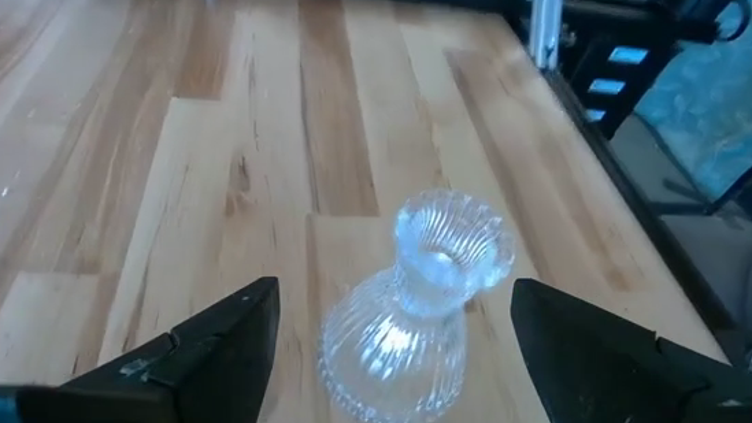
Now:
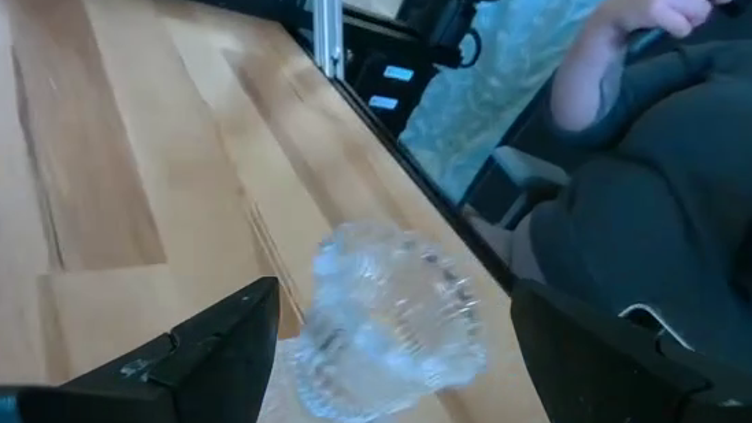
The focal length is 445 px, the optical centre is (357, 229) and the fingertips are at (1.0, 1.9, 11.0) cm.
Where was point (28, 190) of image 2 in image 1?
[302, 160]
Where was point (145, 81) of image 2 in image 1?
[381, 83]
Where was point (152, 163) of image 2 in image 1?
[378, 146]
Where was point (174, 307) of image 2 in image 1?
[379, 249]
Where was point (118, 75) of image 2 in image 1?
[362, 79]
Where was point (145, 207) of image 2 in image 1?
[369, 177]
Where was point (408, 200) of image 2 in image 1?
[592, 193]
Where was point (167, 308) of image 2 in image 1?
[375, 250]
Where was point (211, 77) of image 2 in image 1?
[431, 76]
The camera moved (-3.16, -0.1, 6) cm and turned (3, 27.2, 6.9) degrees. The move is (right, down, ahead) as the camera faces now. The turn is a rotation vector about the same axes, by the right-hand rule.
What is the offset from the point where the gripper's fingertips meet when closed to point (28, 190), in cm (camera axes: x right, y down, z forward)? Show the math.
Same point in image 1: (302, 160)
Lens distortion: small, but the parallax is too slight for a reliable depth
Depth ≈ 17.6 cm
Right of the camera ≈ -13.2 cm
Down from the camera ≈ -1.6 cm
From the fingertips = (right, down, depth) - fingertips = (-13.2, -1.6, 17.6) - (1.0, 1.9, 11.0) = (-14.2, -3.5, 6.6) cm
Would the fingertips close on that exact spot? no
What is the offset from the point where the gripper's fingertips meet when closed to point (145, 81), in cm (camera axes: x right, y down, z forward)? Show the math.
Same point in image 1: (381, 83)
Lens distortion: small
Corrected for the turn = (381, 83) rotated by (-3, -27.2, -6.9) degrees = (141, 107)
Disparity in y = 107 - 81 = 26 px
Pixels from centre = 107 - 229 = -122 px
Depth = (focal length * move down - pixels from centre * move ahead) / disparity = (445 * (-0.1) - (-122) * 6) / 26 = (-44.5 - (-732)) / 26 = 687.5 / 26 = 26.4 cm
Right of the camera ≈ -12.8 cm
Down from the camera ≈ -8.9 cm
From the fingertips = (right, down, depth) - fingertips = (-12.8, -8.9, 26.4) - (1.0, 1.9, 11.0) = (-13.8, -10.8, 15.4) cm
Would the fingertips close on that exact spot? no
